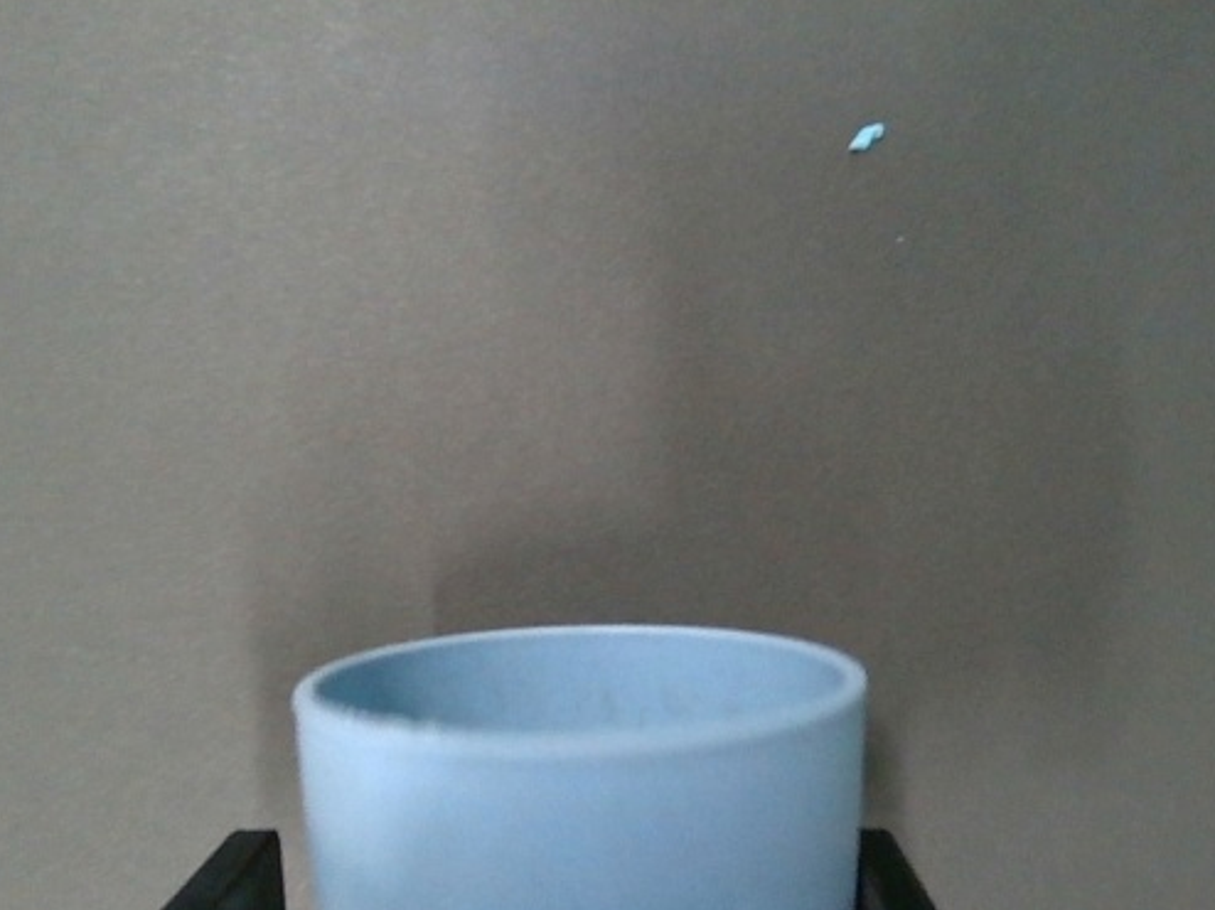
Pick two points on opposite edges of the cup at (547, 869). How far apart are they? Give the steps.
Real span ~ 7.3 cm
Endpoints: (313, 869), (854, 869)
Apparent span = 854 - 313 = 541 px
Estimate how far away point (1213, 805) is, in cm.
17.2
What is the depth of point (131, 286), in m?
0.179
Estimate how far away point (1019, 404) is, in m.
0.178
